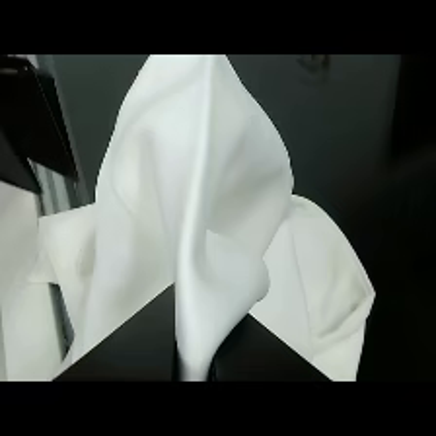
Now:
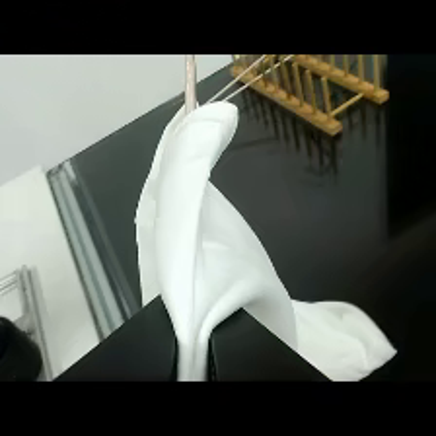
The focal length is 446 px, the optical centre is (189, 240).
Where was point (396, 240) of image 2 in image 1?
[374, 135]
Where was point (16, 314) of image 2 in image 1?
out of view
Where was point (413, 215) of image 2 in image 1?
[402, 109]
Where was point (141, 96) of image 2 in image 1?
out of view
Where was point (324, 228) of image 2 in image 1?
[298, 115]
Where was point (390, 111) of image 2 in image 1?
out of view
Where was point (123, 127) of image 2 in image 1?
out of view
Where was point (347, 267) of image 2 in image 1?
[313, 160]
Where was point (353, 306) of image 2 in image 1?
[308, 202]
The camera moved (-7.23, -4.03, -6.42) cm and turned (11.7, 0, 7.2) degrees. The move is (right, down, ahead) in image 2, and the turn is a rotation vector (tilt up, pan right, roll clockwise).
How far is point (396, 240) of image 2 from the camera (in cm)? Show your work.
Match in image 1: (374, 135)
Lens distortion: small
With the camera's turn undone = (374, 135) rotated by (-11.7, 0, -7.2) degrees = (360, 206)
Parallax in x = 360 - 396 = -36 px
Pixels from centre = 360 - 189 = 171 px
Depth = (focal length * move right - pixels from centre * move ahead) / parallax = (446 * (-7.23) - 171 * (-6.42)) / (-36) = (-3224.58 - (-1097.82)) / (-36) = -2126.76 / (-36) = 59.1 cm
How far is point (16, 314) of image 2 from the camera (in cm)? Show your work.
Match in image 1: out of view, so can't triangulate
Estimated depth ≈ 76.2 cm
